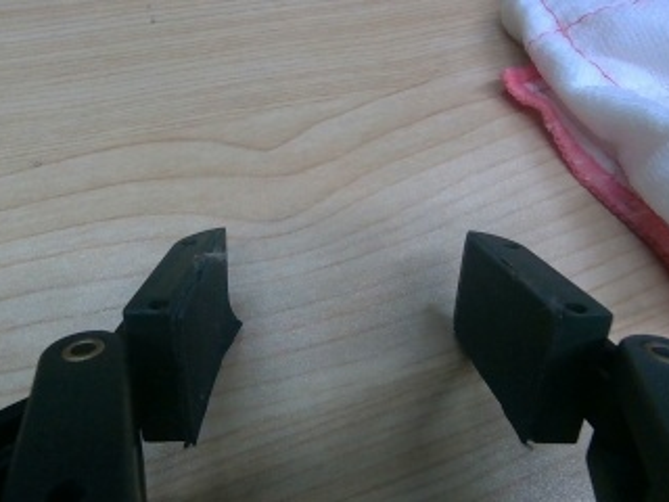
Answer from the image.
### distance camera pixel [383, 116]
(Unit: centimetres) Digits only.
14

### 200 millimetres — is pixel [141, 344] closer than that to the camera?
Yes

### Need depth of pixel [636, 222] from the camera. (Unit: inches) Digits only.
5

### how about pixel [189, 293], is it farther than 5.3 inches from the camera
No

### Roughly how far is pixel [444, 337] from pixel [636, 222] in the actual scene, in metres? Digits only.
0.06

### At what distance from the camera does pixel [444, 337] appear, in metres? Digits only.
0.11

